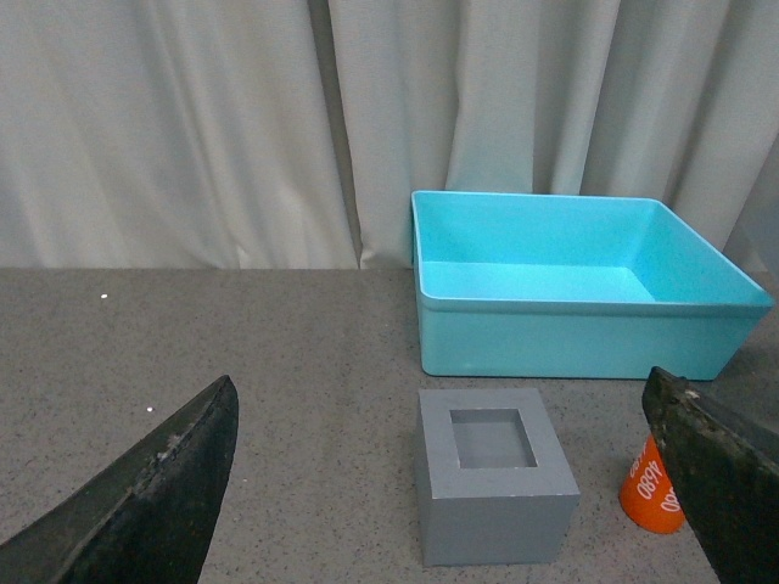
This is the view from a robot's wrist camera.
Looking at the image, is the orange cylinder at (648, 498) situated on the gripper's left or right?
right
As the gripper's camera sees it, which way, up or down, to aim at the orange cylinder at (648, 498)?
down
